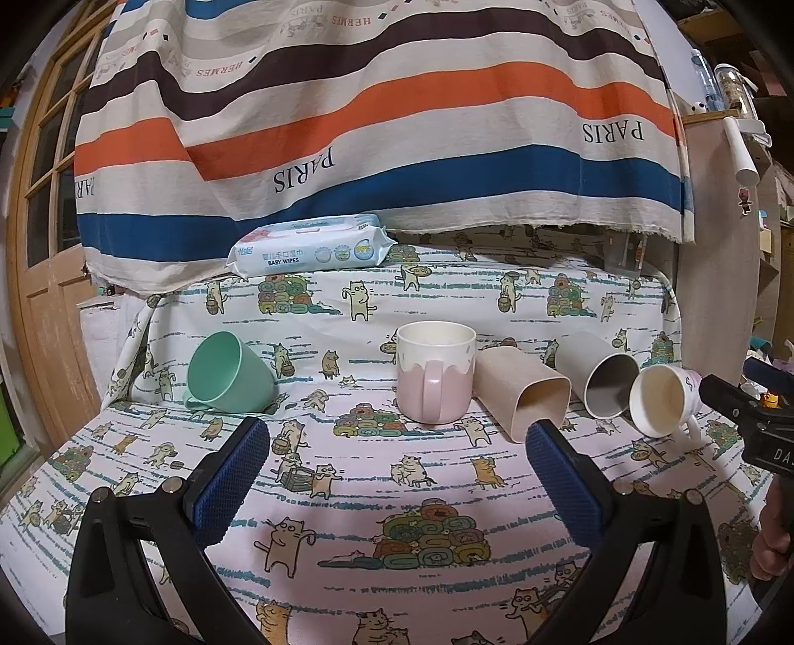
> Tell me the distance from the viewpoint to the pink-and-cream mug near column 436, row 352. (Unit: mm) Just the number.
277
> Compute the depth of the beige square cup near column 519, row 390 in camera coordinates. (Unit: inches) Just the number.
10.0
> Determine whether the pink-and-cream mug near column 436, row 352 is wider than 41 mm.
yes
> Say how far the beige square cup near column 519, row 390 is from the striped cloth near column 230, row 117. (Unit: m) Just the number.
0.495
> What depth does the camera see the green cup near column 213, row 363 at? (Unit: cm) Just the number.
33.1
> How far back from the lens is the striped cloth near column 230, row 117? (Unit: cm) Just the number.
30.3
